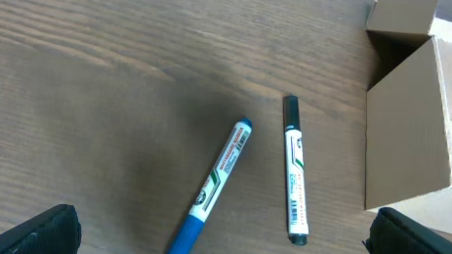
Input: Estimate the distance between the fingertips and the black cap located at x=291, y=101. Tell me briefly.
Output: 24.0 cm away.
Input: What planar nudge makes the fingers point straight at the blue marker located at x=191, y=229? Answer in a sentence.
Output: The offset is 2.4 cm left and 11.9 cm down.
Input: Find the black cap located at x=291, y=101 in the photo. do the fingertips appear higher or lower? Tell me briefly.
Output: In the photo, the fingertips appear lower than the black cap located at x=291, y=101.
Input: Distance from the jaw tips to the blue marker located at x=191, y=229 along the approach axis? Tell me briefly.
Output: 11.2 cm or so.
